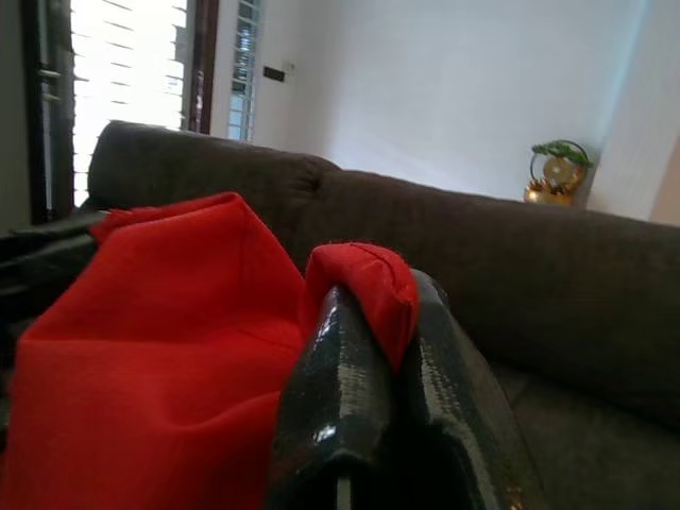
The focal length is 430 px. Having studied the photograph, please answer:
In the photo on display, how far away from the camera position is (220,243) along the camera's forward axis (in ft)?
0.43

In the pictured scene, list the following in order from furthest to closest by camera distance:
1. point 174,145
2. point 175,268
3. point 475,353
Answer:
point 174,145 → point 175,268 → point 475,353

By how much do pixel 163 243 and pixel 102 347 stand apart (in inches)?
1.28

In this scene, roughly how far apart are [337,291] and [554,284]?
1.645ft

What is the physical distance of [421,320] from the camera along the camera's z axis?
6.5cm

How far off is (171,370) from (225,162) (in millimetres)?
781

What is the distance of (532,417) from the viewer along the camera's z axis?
515mm

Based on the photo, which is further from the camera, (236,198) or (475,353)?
(236,198)

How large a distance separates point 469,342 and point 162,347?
8.4cm

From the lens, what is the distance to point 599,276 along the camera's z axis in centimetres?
48.6

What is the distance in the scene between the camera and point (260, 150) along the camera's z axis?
85.0 centimetres

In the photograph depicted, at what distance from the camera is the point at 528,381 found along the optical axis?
0.53m

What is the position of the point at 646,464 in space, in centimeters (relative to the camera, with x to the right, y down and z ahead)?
(32.5, 22.9, 45.3)

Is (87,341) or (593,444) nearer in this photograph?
(87,341)

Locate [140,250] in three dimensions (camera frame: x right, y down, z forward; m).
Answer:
(-0.056, 0.001, 0.122)

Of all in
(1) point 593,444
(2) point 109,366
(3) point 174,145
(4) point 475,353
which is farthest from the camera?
(3) point 174,145

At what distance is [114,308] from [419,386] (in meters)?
0.09

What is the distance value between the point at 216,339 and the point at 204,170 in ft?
2.56

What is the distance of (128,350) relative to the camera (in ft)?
0.36

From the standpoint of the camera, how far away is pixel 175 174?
0.87m

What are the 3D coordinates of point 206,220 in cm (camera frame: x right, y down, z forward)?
(-4.0, -0.8, 13.2)

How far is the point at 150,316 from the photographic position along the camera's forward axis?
11.7 cm
